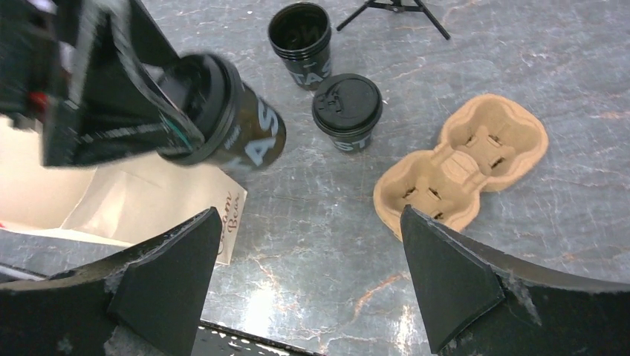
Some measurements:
Give the straight-line distance between the brown pulp cup carrier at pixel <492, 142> and the tool tip.
(1) 256 millimetres (2) 180 millimetres (3) 127 millimetres (4) 362 millimetres
(4) 362 millimetres
From the jaws, how far left or right is the unlidded cup at pixel <300, 31> (millimetres)?
Left: 19 millimetres
What's the along-axis gap between the gripper tips and the unlidded cup at pixel <300, 31>?
(1) 403 millimetres (2) 820 millimetres
(1) 403 millimetres
